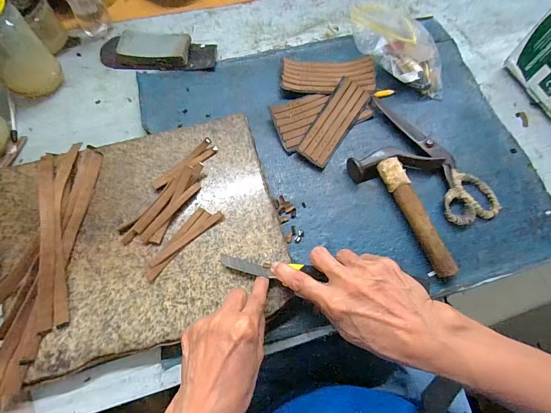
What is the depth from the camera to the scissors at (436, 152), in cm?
42.2
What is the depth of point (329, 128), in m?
0.43
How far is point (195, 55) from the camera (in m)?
0.47
